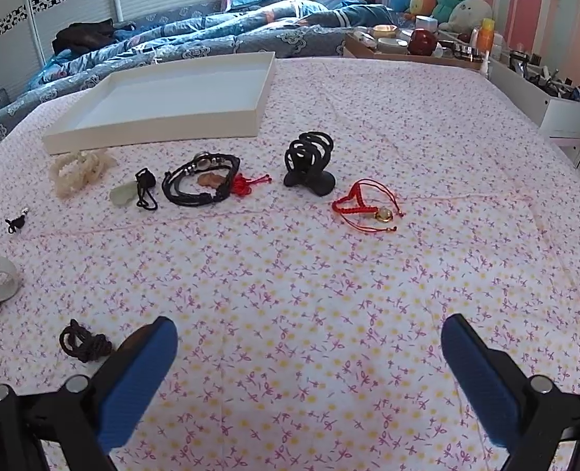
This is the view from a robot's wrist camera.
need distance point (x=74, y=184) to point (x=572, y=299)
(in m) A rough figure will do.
I get 0.50 m.
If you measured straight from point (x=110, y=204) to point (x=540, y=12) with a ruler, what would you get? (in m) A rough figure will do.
approx 1.19 m
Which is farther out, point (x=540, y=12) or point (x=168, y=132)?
I think point (x=540, y=12).
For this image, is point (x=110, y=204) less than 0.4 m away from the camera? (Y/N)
Y
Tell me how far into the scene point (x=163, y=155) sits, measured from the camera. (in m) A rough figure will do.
Close to 0.34 m.
